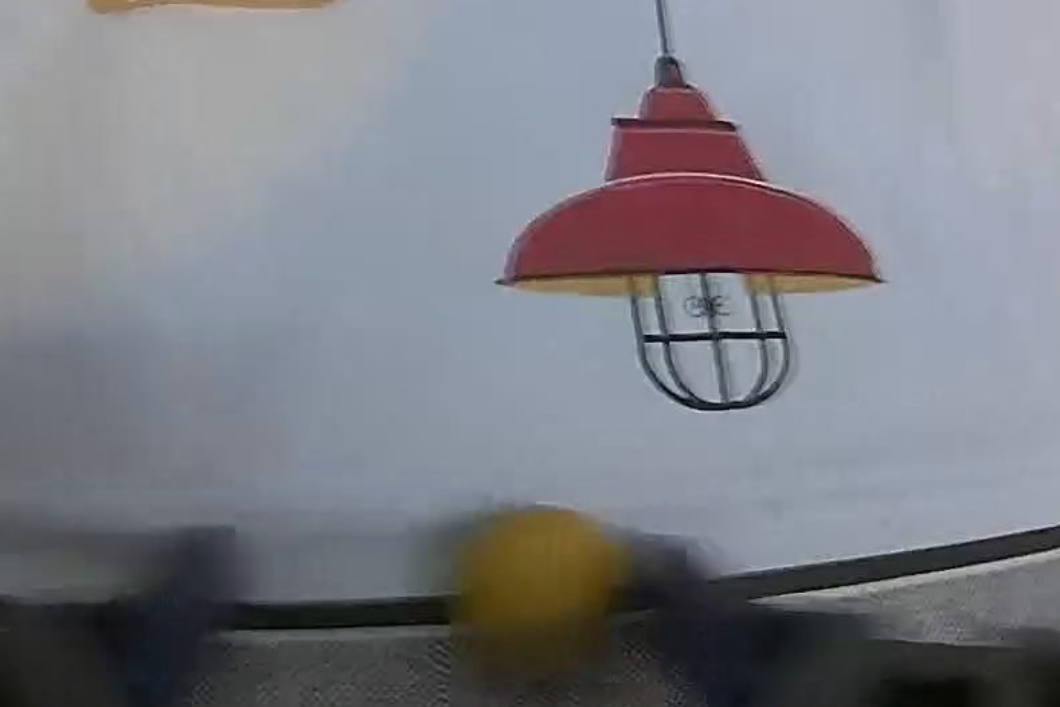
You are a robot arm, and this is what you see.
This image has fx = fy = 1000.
Please check if the small yellow round fruit at (535, 575)'s width goes beyond 1.6 centimeters.
1. Yes
2. No
Answer: 1.
